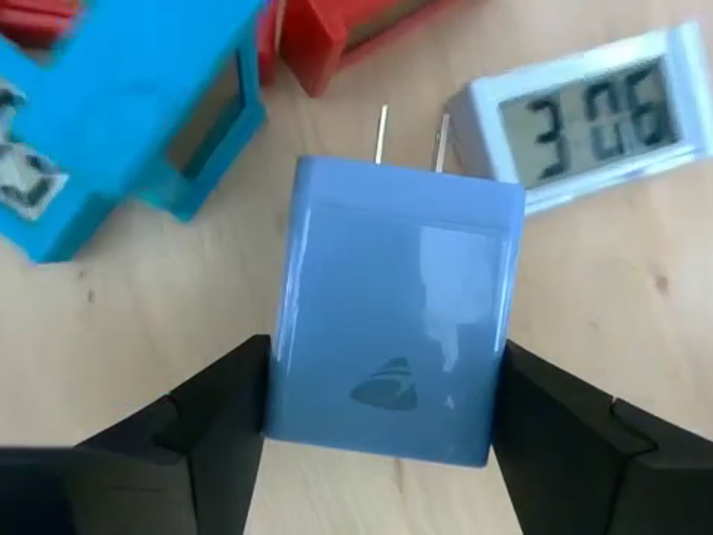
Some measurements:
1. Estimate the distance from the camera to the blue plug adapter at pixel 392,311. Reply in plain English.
The distance between the lens and the blue plug adapter at pixel 392,311 is 8.7cm.
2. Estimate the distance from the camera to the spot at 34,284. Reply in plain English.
The distance between the lens and the spot at 34,284 is 11.0cm.
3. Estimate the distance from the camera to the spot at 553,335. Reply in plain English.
The distance between the lens and the spot at 553,335 is 13.8cm.
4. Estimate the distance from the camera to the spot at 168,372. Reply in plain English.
The distance between the lens and the spot at 168,372 is 11.7cm.
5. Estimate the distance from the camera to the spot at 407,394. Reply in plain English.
The distance between the lens and the spot at 407,394 is 8.7cm.
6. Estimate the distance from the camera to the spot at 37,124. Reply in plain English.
The distance between the lens and the spot at 37,124 is 5.8cm.
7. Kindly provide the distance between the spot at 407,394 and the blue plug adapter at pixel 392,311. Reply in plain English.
Measured in 3D, the distance from the spot at 407,394 to the blue plug adapter at pixel 392,311 is 1.5cm.
